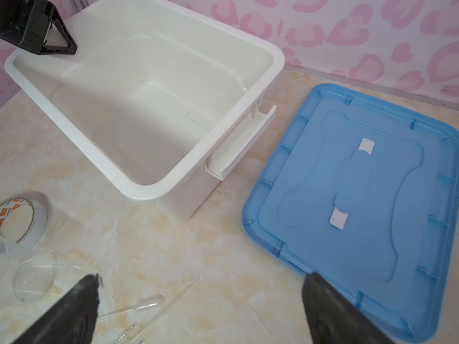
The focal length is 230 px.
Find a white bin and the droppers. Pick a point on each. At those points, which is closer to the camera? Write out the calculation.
White bin: pixel (158, 96), depth ≈ 46.3 cm
Droppers: pixel (130, 310), depth ≈ 30.1 cm
Comparison: 30.1 < 46.3
Closer to the camera: droppers
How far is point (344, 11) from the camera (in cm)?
40.7
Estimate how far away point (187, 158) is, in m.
0.22
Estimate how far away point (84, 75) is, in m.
0.39
